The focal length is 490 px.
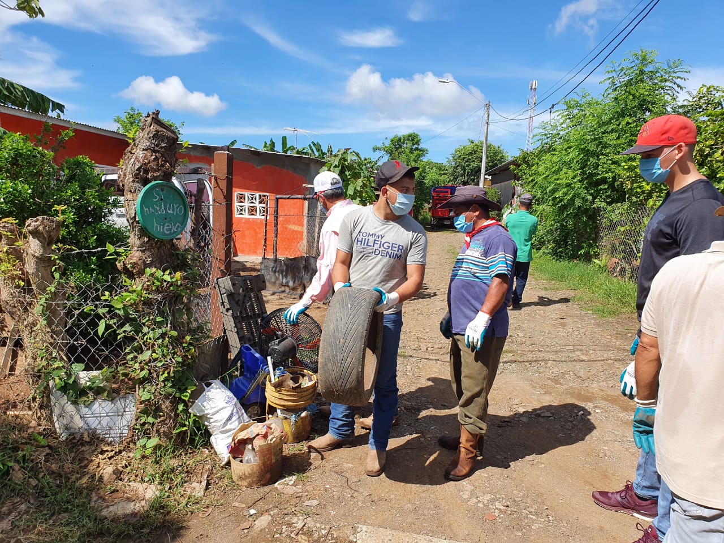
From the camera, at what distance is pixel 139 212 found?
3098 mm

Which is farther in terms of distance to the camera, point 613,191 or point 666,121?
point 613,191

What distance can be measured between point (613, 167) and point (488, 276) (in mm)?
9195

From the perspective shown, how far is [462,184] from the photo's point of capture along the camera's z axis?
38.5m

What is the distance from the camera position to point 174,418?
3.26 metres

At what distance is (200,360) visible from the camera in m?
3.58

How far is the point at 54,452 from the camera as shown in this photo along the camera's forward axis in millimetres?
3082

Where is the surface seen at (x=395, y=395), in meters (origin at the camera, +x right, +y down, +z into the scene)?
(0.23, 0.83, 3.28)

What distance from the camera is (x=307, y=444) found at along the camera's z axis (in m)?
3.61

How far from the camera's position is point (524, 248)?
7.87m

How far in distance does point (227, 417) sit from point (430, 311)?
5.41 meters

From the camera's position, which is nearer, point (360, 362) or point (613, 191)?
point (360, 362)

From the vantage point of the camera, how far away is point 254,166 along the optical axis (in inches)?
524

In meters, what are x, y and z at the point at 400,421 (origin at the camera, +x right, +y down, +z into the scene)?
(0.33, 1.28, 4.14)

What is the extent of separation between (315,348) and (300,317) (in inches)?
12.4

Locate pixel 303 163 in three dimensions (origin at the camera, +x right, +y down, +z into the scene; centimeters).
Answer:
(-168, -311, 1394)

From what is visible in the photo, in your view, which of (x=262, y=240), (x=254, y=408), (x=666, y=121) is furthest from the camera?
(x=262, y=240)

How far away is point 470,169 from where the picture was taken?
1537 inches

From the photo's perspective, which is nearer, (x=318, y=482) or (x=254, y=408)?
(x=318, y=482)

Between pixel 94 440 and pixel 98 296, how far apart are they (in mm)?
1090

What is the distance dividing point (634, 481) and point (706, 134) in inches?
258

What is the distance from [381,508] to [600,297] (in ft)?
24.3

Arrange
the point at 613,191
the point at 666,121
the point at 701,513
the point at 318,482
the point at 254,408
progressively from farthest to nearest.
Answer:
1. the point at 613,191
2. the point at 254,408
3. the point at 318,482
4. the point at 666,121
5. the point at 701,513
